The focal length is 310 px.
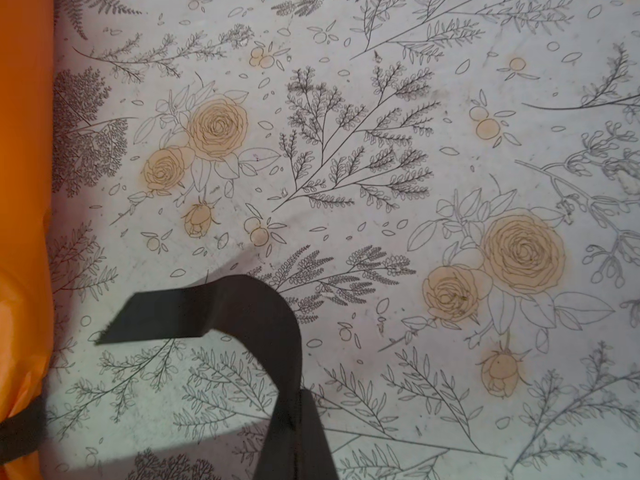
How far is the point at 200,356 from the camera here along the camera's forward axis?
6.40 inches

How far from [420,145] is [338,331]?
0.352ft

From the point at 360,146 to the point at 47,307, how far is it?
18.6 centimetres

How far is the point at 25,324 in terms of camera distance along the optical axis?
5.49 inches

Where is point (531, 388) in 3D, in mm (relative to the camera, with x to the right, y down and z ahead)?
(97, 64, 154)

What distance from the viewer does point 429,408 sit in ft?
0.505

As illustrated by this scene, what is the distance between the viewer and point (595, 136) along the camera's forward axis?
0.575 feet

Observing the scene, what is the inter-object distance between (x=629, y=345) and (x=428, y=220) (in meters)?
0.102

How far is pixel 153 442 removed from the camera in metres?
0.156

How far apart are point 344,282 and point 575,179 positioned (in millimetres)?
130

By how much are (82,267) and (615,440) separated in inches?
11.05

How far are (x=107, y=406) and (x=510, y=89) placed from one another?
277mm

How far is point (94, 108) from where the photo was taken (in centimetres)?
19.5

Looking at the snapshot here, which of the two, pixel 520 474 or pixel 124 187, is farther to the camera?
pixel 124 187

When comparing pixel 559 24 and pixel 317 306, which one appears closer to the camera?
pixel 317 306

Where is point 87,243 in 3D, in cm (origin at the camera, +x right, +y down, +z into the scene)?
(-14.2, 0.2, 17.7)

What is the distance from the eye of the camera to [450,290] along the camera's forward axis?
0.164 metres

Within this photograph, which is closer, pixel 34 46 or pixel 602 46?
pixel 34 46

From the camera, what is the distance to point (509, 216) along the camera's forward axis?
169 mm

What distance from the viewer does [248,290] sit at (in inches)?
6.62

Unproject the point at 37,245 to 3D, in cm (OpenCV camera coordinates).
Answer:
(-14.1, 0.3, 14.3)
